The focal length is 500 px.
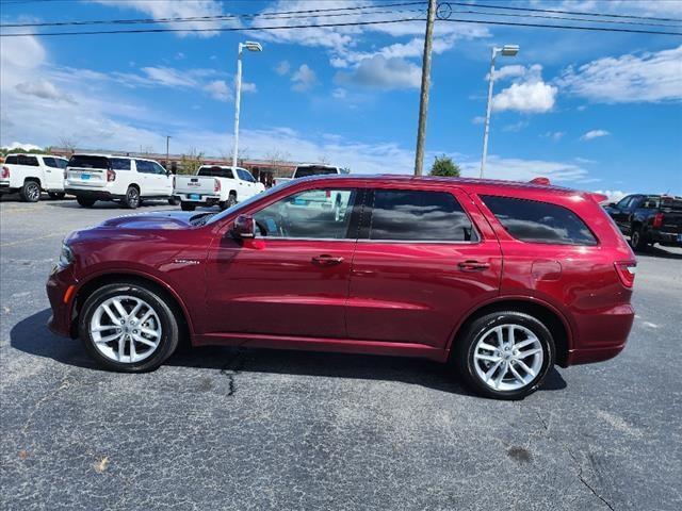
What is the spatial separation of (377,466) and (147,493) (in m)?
1.24

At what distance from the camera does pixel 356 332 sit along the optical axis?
12.6 feet

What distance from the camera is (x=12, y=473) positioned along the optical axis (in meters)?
2.66

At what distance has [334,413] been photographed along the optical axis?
3.48m

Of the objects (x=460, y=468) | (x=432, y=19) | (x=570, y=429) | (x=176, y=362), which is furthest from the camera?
(x=432, y=19)

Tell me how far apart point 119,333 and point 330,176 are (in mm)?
2087

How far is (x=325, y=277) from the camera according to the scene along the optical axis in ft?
12.3

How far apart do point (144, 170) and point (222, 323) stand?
18.3m

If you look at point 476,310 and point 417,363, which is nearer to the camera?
point 476,310

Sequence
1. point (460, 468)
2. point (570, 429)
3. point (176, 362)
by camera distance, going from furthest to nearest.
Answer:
point (176, 362) → point (570, 429) → point (460, 468)

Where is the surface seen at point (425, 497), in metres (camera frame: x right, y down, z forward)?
(0.44, 1.27, 2.63)

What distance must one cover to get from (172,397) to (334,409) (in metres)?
1.17

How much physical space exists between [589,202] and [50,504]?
13.2 feet

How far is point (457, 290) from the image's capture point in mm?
3723

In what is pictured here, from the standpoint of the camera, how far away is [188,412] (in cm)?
340

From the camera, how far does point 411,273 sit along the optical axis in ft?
12.2

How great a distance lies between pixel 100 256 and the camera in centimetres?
387

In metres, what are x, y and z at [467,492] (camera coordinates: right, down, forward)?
(0.68, 1.27, 2.69)

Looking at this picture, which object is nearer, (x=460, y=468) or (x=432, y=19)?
(x=460, y=468)

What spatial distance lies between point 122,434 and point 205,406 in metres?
0.58

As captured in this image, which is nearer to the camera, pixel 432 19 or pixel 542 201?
pixel 542 201

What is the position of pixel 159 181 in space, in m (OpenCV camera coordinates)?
(-7.67, -3.13, 21.17)

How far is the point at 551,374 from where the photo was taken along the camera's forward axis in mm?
4473
